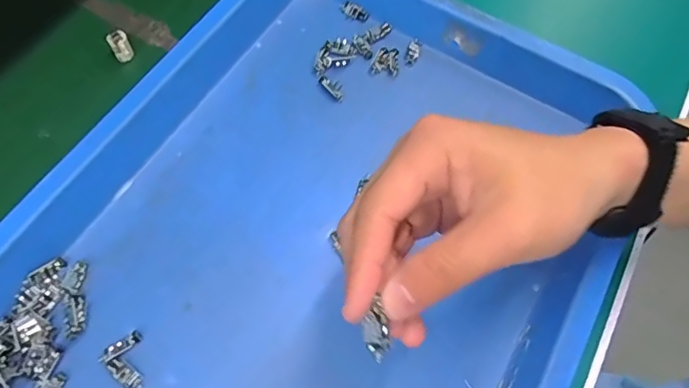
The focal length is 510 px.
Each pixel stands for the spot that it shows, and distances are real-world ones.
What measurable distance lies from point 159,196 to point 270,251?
0.095 meters

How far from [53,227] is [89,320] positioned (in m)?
0.079

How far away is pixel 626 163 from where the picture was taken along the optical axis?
0.238m

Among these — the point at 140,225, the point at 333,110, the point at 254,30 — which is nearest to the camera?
the point at 140,225

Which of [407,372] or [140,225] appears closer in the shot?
[407,372]

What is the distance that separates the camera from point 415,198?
213 mm

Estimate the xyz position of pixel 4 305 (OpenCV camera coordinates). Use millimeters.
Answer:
(-215, 70, 325)

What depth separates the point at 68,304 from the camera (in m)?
0.328

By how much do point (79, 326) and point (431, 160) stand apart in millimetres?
248

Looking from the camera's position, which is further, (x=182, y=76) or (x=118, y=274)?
(x=182, y=76)

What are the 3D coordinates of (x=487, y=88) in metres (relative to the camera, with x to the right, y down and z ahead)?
(0.120, -0.089, 0.432)

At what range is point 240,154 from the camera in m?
0.376

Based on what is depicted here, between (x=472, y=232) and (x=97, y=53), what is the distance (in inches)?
14.60

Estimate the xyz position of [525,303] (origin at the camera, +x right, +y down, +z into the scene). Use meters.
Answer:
(0.121, 0.073, 0.343)

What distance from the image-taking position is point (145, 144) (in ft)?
1.285

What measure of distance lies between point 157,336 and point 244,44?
0.244 m

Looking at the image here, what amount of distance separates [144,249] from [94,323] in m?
0.056

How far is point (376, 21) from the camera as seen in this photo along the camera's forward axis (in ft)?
1.463

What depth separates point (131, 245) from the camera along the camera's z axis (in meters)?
0.355

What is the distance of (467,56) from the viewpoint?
42.9 centimetres

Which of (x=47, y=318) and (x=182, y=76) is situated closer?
(x=47, y=318)

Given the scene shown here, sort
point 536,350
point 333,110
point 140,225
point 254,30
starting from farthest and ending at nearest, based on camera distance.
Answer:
1. point 254,30
2. point 333,110
3. point 140,225
4. point 536,350

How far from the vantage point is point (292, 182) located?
36.6cm
